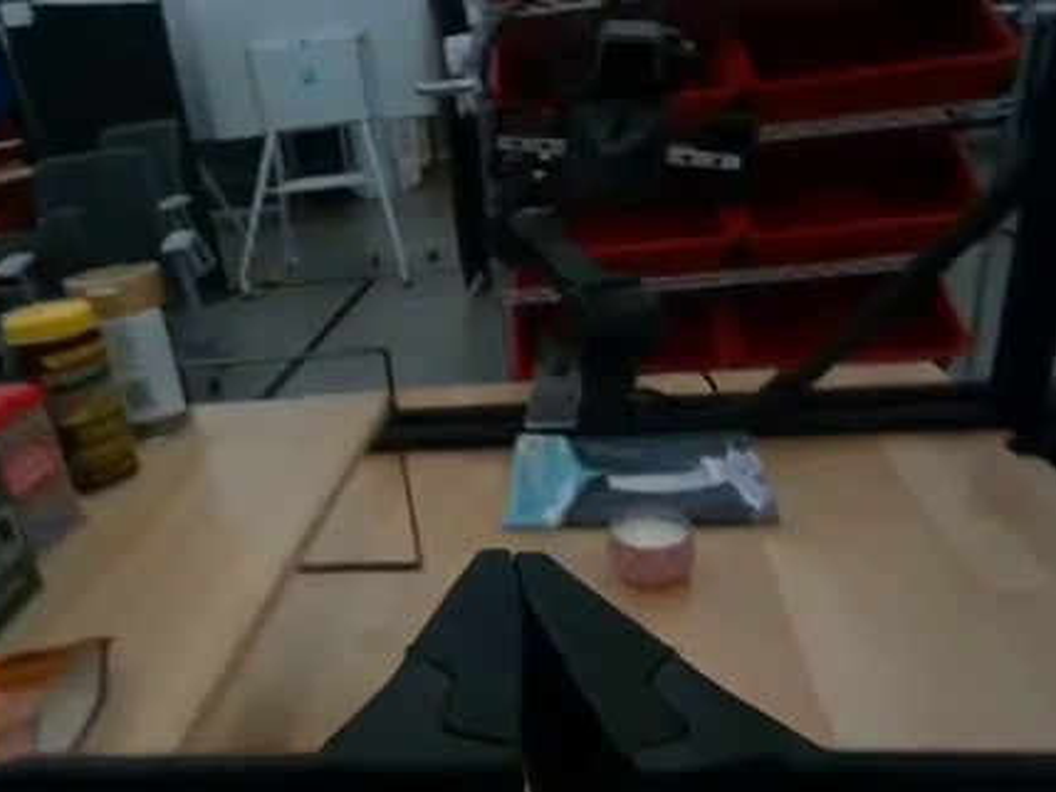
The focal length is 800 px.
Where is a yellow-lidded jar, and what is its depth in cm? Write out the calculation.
Position in the image: (50, 330)
Opposite edges: (42, 304), (103, 487)
Size in pixels = √((103 − 42)² + (487 − 304)²) = 193 px
True size ≈ 11.0 cm
Distance = focal length × true size / size in pixels = 800 × 11.0 / 193 = 45.6 cm
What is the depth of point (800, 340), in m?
2.062
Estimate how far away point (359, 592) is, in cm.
60.8
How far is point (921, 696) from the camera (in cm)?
44.9
